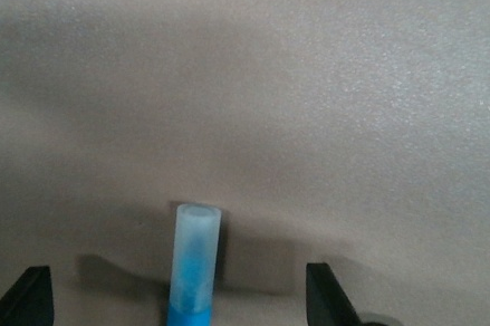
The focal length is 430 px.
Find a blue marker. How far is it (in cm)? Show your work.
Pixel: (197, 221)
Edges: (169, 291), (211, 295)
Size in pixels = √((211 - 169)² + (295 - 291)²) = 42 px
Real size ≈ 1.4 cm
Distance from the camera = focal length × real size / size in pixels = 430 × 1.4 / 42 = 14.3 cm
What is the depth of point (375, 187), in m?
0.150
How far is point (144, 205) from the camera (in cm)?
15.7
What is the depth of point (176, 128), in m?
0.152
